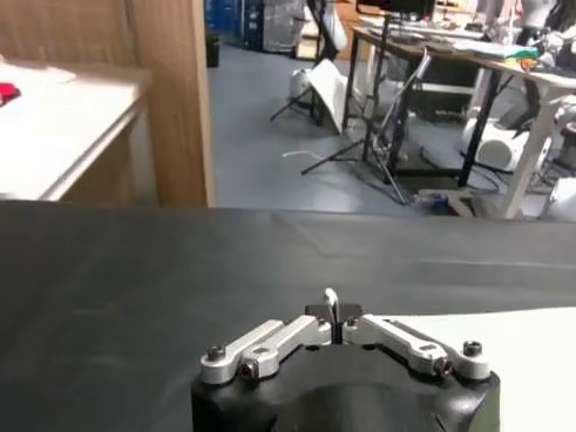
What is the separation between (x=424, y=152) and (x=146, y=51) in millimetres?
2283

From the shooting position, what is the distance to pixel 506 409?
21.2 cm

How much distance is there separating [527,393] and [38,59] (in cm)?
123.6

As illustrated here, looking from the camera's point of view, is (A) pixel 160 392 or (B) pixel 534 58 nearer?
(A) pixel 160 392

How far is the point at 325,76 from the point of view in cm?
301.0

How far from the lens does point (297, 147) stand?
269.1cm

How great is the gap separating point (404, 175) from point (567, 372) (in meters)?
2.240

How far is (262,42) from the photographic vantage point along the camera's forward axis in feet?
19.338

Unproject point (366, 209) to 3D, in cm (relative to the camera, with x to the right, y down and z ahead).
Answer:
(41.3, -3.4, 199.3)

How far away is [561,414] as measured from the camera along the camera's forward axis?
21.0cm

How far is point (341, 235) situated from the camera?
1.163ft

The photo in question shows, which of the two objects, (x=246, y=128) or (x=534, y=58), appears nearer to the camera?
(x=534, y=58)

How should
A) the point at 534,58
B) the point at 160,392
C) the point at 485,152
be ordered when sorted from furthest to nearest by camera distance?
the point at 485,152 → the point at 534,58 → the point at 160,392

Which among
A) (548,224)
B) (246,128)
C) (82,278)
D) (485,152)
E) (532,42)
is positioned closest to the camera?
(82,278)

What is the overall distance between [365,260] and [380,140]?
2.254m

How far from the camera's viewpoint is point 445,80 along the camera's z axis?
358.7cm

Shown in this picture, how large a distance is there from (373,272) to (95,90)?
0.628 meters

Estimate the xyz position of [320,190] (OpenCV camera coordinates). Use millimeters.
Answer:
(187, -140, 2150)

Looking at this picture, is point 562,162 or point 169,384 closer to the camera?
point 169,384

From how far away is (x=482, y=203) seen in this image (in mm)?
2068

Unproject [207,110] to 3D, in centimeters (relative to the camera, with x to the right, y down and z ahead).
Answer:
(-15.7, -20.6, 77.1)

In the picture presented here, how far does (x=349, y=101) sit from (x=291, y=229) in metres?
2.943

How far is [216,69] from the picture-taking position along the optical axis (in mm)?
4550
